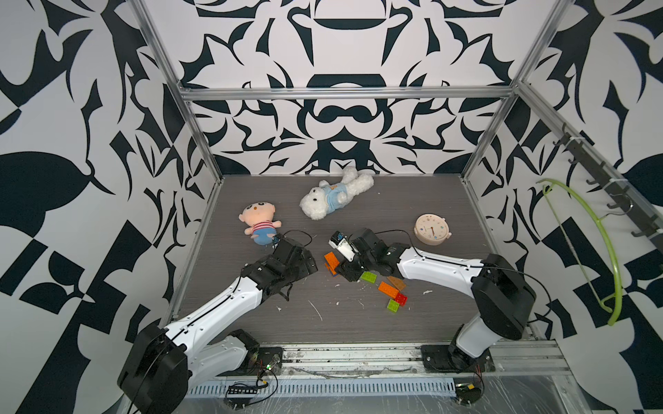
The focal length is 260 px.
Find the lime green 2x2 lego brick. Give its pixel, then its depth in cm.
(393, 306), 83.8 cm
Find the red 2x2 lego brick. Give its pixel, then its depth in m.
(402, 299), 0.851 m
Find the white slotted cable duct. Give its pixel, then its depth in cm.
(383, 385), 71.6 cm
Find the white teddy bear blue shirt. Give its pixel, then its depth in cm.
(319, 201), 102.6 cm
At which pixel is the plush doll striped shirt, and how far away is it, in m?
(260, 215), 0.982 m
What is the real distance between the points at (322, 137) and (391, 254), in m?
0.653
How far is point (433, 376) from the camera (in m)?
0.732
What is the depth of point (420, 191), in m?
1.236
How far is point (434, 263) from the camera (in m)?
0.556
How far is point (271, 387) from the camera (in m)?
0.715
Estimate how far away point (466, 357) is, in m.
0.653
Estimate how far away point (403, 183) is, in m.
1.231
